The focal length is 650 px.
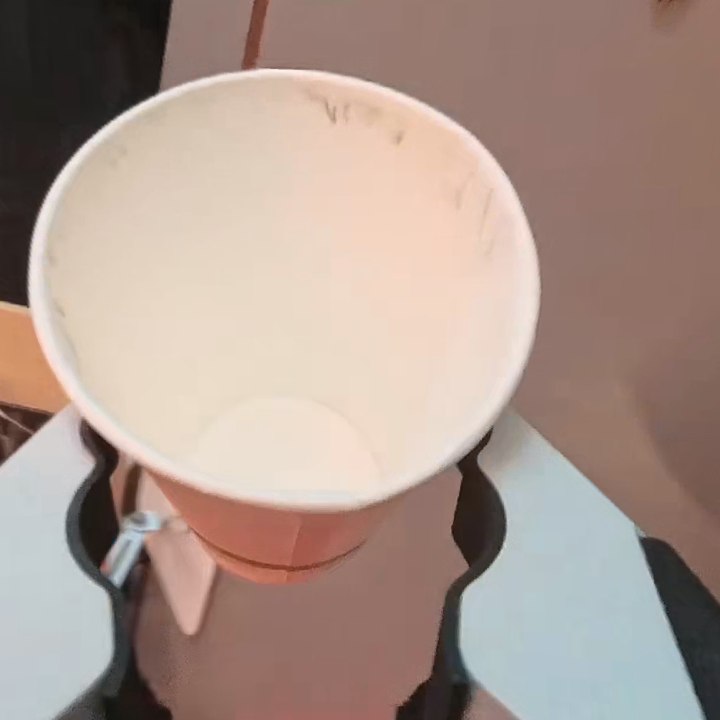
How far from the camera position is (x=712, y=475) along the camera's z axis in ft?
0.646

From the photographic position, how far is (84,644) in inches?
2.65

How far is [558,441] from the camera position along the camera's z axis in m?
0.239

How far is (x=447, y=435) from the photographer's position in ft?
0.386

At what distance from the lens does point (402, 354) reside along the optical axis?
0.149 meters

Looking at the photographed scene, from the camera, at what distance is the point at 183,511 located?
0.369 ft

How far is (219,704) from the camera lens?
45.9 cm

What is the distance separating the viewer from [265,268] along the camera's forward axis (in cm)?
15.0
